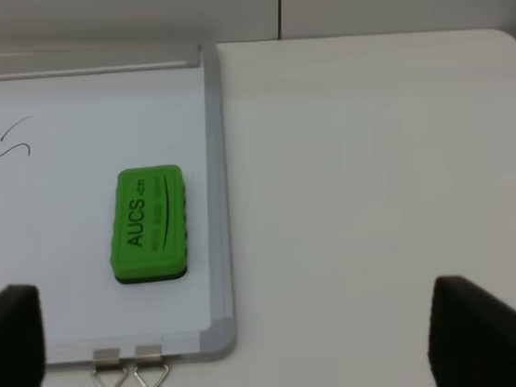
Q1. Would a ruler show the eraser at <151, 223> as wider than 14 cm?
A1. nope

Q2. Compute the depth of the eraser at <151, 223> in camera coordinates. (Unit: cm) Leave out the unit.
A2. 45.5

